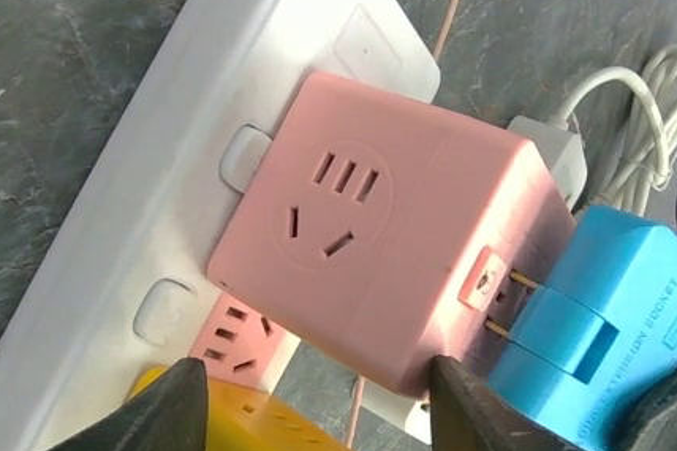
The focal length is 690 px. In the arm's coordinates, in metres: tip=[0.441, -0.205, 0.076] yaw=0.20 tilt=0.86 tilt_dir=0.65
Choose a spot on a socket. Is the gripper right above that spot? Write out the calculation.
Socket: pixel (290, 11)
Spot straight below the gripper: (313, 369)
Offset right in the picture ≈ 0.031 m (measured in the arm's xy plane; from this camera angle, the point appears left of the landing spot)
Offset up in the picture ≈ 0.065 m
Picture right, in the arm's axes = (cos(yaw), sin(yaw)) = (cos(0.20), sin(0.20)) = (0.980, 0.199)
Picture up, in the arm's axes = (-sin(yaw), cos(yaw)) = (-0.199, 0.980)
Move = offset right × picture right + offset up × picture up = 0.031 × (0.980, 0.199) + 0.065 × (-0.199, 0.980) = (0.017, 0.070) m
Target = tip + move = (0.441, -0.205) + (0.017, 0.070) = (0.458, -0.135) m
Distance to move = √(0.017² + 0.070²) = 0.072 m
Lined up (within 0.02 m)? 0.072 ≥ 0.02, so no
